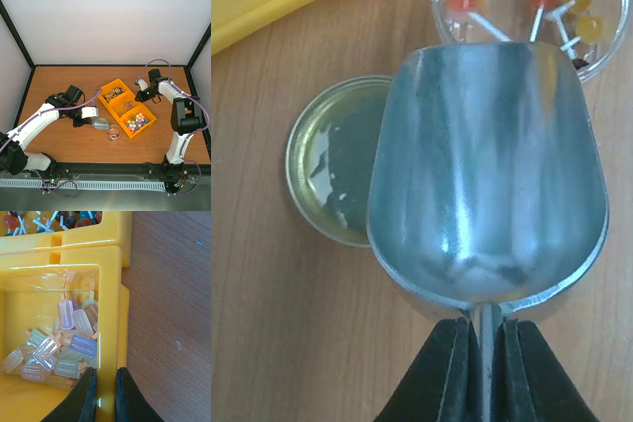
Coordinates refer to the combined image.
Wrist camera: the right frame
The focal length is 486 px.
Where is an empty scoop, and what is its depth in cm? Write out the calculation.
Position in the image: (488, 186)
Opposite edges: (376, 255), (596, 255)
Size in pixels = 596 - 376 = 220 px
True size ≈ 4.8 cm
Depth = focal length · true size / size in pixels = 486 · 4.8 / 220 = 10.6 cm
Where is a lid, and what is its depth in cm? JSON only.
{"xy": [334, 173], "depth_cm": 24.7}
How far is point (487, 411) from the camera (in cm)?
8.0
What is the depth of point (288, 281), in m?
0.242
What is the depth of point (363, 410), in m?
0.236
